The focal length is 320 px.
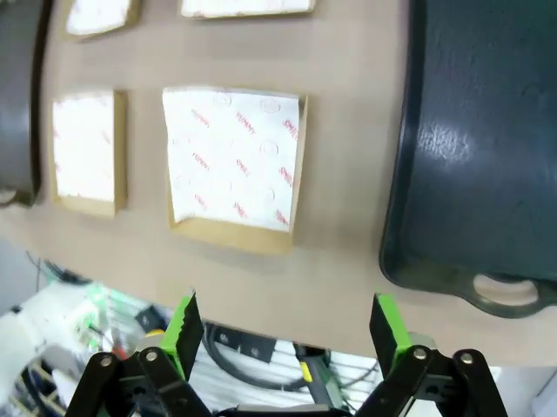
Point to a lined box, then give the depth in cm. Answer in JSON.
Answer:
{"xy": [236, 166], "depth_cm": 30.1}

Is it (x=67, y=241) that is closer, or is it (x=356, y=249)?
(x=356, y=249)

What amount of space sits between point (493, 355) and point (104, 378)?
1.217 feet

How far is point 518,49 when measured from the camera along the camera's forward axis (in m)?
0.199

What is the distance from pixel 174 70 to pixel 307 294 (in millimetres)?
269

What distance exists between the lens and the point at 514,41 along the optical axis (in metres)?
0.197

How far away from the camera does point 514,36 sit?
0.196 m

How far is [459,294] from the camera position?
9.90 inches

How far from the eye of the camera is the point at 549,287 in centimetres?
24.1

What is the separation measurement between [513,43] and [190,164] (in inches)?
13.12

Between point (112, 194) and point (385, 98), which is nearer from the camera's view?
point (385, 98)

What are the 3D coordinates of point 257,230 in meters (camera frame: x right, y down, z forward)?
(-0.025, 0.015, 0.311)

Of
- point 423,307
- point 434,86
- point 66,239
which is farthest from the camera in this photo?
point 66,239

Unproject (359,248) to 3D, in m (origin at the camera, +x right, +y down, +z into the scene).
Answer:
(0.071, 0.030, 0.288)

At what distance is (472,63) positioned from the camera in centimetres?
21.7

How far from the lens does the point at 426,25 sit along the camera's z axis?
0.714 ft

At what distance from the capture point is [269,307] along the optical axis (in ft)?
1.094

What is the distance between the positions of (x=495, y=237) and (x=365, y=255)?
0.428 feet
